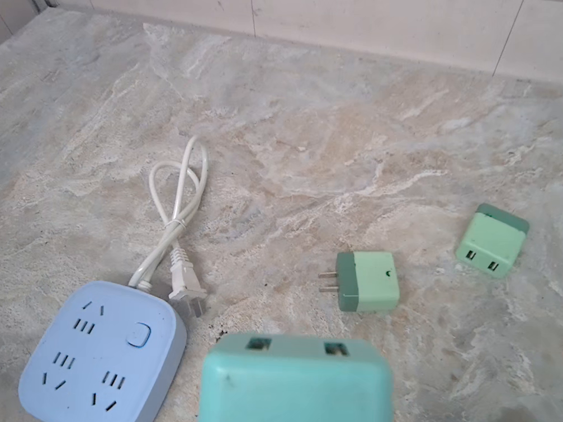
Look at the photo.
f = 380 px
distance camera the point at (178, 155)
[A] 42.2 cm [B] 66.7 cm
A

Report the depth value at the point at (241, 217).
[A] 6.4 cm [B] 36.6 cm [C] 11.4 cm [D] 20.4 cm
B

For this image, is the camera closer to the point at (499, 217) or not, when compared with the point at (287, 154)?
[A] Yes [B] No
A

Work out how far the point at (283, 20) is from the camera's viewpoint.
[A] 54.9 cm [B] 28.2 cm
A

